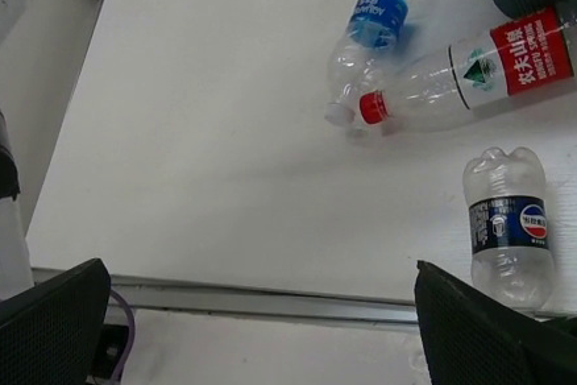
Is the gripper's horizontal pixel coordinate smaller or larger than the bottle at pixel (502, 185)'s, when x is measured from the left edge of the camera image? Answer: Smaller
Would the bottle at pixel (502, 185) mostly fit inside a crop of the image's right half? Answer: Yes
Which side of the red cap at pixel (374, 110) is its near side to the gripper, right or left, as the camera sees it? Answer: Left
